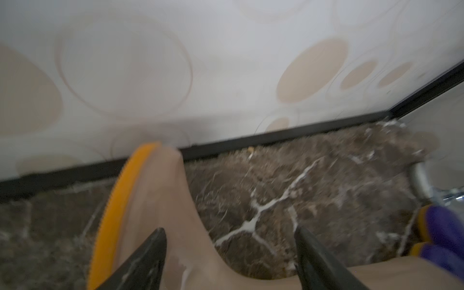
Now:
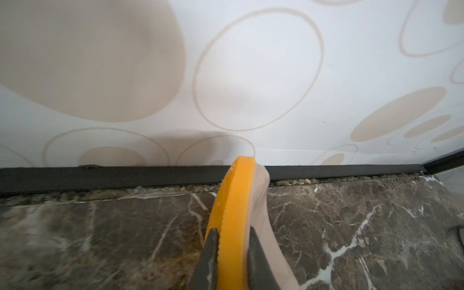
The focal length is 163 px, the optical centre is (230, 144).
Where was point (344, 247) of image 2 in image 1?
[273, 200]
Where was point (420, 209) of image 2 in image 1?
[370, 154]
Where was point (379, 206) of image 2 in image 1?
[321, 159]
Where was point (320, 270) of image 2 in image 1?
[245, 222]
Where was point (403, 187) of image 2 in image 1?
[354, 137]
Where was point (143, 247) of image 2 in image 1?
[75, 228]
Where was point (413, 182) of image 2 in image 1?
[367, 130]
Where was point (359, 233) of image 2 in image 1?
[292, 186]
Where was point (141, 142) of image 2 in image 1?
[64, 146]
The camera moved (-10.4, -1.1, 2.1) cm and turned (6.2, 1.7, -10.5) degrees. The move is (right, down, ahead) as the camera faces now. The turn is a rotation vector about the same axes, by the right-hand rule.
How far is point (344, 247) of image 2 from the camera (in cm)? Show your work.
Same point in image 1: (273, 200)
Lens distortion: small, but non-square pixels can throw off triangulation
Depth by eye ≈ 20.3 cm
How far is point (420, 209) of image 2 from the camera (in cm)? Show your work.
Same point in image 1: (370, 154)
Lens distortion: small
With the camera's turn undone = (370, 154) rotated by (-6.2, -1.7, 10.5) degrees = (359, 196)
Shift in x = 359 - 420 = -61 px
Pixels from centre = 359 - 230 = 129 px
Depth = (focal length × move right - pixels from centre × move ahead) / shift = (163 × (-10.4) - 129 × 2.1) / (-61) = (-1695.2 - 270.9) / (-61) = -1966.1 / (-61) = 32.2 cm
